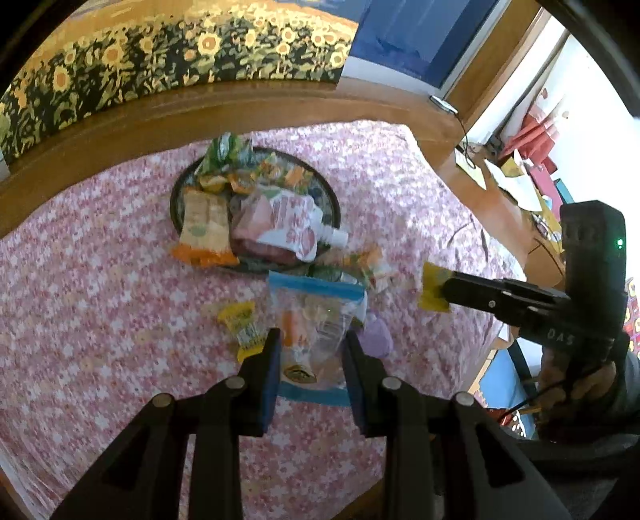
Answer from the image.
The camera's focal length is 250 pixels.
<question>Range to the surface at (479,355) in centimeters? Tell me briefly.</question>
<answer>Around 23.3 cm.</answer>
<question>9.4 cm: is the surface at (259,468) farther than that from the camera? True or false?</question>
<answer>True.</answer>
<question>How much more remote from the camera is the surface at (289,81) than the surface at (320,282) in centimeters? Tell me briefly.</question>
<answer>It's 14.5 cm deeper.</answer>
